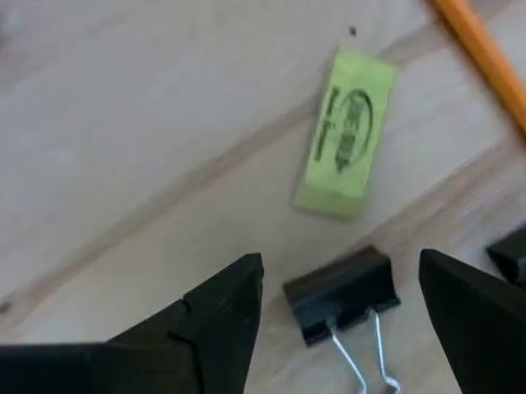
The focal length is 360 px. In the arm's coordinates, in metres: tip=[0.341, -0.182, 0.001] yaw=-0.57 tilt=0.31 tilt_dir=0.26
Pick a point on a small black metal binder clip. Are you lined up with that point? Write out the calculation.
Small black metal binder clip: pixel (343, 296)
Going straight down, the gripper lands at: (339, 262)
Offset right in the image ≈ 0.000 m
Offset up in the image ≈ -0.009 m
Image right, in the arm's axes = (cos(yaw), sin(yaw)) = (cos(-0.57), sin(-0.57)) = (0.842, -0.540)
Image up, in the arm's axes = (-sin(yaw), cos(yaw)) = (0.540, 0.842)
Move = offset right × image right + offset up × image up = 0.000 × (0.842, -0.540) + (-0.009) × (0.540, 0.842) = (-0.005, -0.008) m
Goal = tip + move = (0.341, -0.182) + (-0.005, -0.008) = (0.336, -0.190) m
Distance to move = √((-0.005)² + (-0.008)²) = 0.009 m
Lined up (within 0.02 m)? 0.009 < 0.02, so yes
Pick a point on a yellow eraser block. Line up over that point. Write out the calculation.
Yellow eraser block: pixel (344, 132)
Going straight down, the gripper lands at: (339, 262)
Offset right in the image ≈ 0.002 m
Offset up in the image ≈ 0.039 m
Image right, in the arm's axes = (cos(yaw), sin(yaw)) = (cos(-0.57), sin(-0.57)) = (0.842, -0.540)
Image up, in the arm's axes = (-sin(yaw), cos(yaw)) = (0.540, 0.842)
Move = offset right × image right + offset up × image up = 0.002 × (0.842, -0.540) + 0.039 × (0.540, 0.842) = (0.023, 0.032) m
Goal = tip + move = (0.341, -0.182) + (0.023, 0.032) = (0.364, -0.150) m
Distance to move = √(0.023² + 0.032²) = 0.039 m
Already lined up (within 0.02 m)? 0.039 ≥ 0.02, so no
